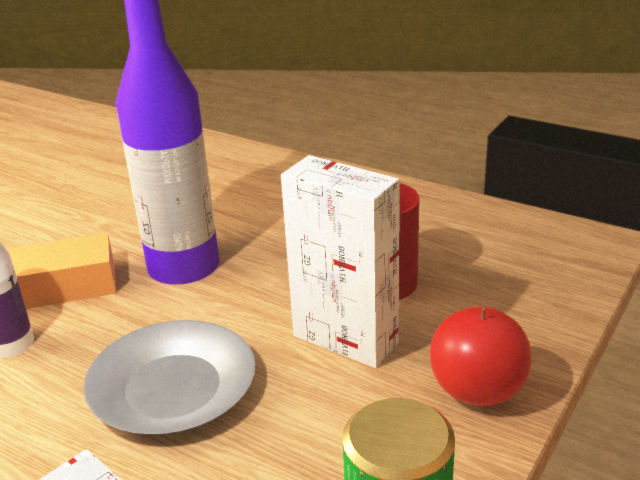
Please tell me the depth of the box at (343, 257) as seen from the camera.
678 millimetres.
Please tell me the depth of the block at (64, 270) as seen from the camera.
806 millimetres.
Please tell me the depth of the spot at (303, 283) as seen from the camera.
721 millimetres.
Please tell me the depth of the plate at (169, 377) as seen from the camera.
716 millimetres.
